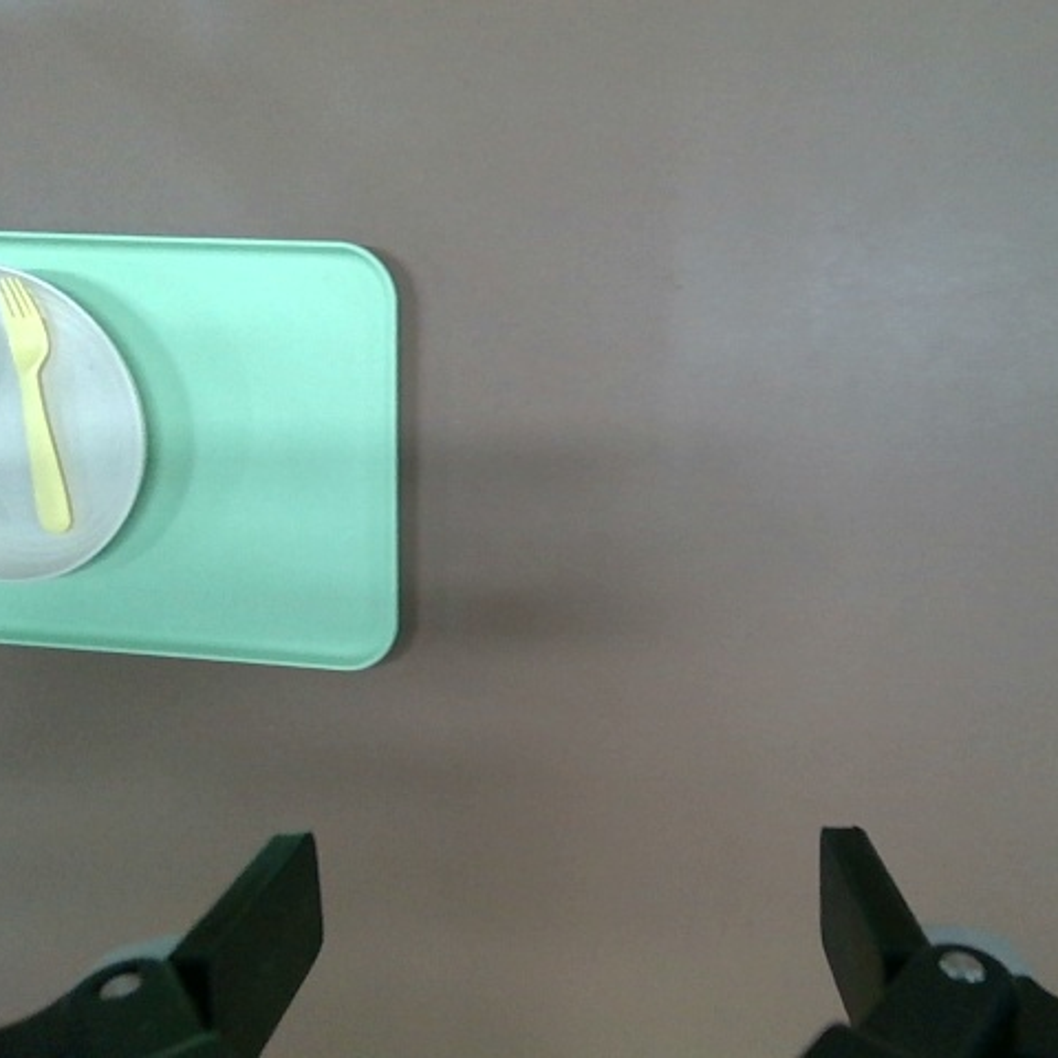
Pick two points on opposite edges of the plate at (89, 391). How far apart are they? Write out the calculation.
Actual size ≈ 19.5 cm
Edge pixels: (31, 276), (31, 578)
Size in pixels = 578 − 276 = 302 px
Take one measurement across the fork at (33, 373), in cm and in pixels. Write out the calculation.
Actual size ≈ 16.0 cm
Edge pixels: (16, 279), (62, 532)
Size in pixels = √((62 − 16)² + (532 − 279)²) = 257 px
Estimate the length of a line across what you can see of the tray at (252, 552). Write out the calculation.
Actual size ≈ 26.9 cm
Edge pixels: (150, 654), (163, 240)
Size in pixels = √((163 − 150)² + (654 − 240)²) = 414 px
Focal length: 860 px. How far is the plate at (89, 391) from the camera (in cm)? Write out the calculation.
Depth = focal length × actual size ÷ size in pixels = 860 × 19.5 ÷ 302 = 55.5 cm
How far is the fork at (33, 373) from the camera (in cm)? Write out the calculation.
Depth = focal length × actual size ÷ size in pixels = 860 × 16.0 ÷ 257 = 53.5 cm
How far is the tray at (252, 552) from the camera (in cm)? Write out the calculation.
Depth = focal length × actual size ÷ size in pixels = 860 × 26.9 ÷ 414 = 55.9 cm
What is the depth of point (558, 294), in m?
0.50
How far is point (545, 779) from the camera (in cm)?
56.2
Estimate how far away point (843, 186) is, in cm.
47.8
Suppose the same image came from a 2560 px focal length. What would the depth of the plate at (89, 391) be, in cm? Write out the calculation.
Depth = focal length × actual size ÷ size in pixels = 2560 × 19.5 ÷ 302 = 165.3 cm
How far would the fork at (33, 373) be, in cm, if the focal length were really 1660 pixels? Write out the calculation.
Depth = focal length × actual size ÷ size in pixels = 1660 × 16.0 ÷ 257 = 103.3 cm
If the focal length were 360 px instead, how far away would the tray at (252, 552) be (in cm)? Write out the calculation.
Depth = focal length × actual size ÷ size in pixels = 360 × 26.9 ÷ 414 = 23.4 cm
